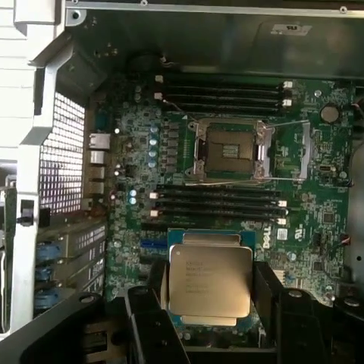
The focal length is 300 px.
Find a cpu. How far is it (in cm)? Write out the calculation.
Position in the image: (209, 280)
Opposite edges: (204, 324), (211, 231)
Apparent size = √((211 - 204)² + (324 - 231)²) = 93 px
True size ≈ 4.5 cm
Distance from the camera = focal length · true size / apparent size = 300 · 4.5 / 93 = 14.5 cm
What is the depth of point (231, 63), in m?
0.328
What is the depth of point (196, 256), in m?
0.142
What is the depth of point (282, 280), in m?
0.347
